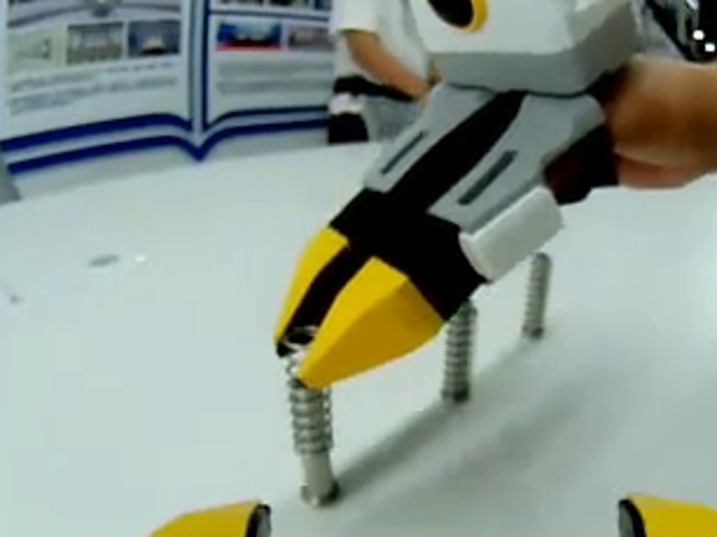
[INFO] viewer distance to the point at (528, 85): 15.9 centimetres
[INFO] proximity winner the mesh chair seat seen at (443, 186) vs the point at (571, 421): Can't see any mesh chair seat
